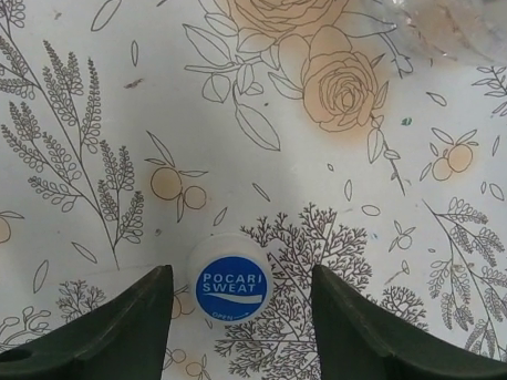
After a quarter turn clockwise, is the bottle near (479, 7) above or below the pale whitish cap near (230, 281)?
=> below
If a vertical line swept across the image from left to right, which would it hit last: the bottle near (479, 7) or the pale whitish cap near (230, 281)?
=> the bottle
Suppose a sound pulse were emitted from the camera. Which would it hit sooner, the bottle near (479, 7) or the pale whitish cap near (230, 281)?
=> the bottle
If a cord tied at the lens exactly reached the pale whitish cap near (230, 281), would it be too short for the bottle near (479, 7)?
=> no
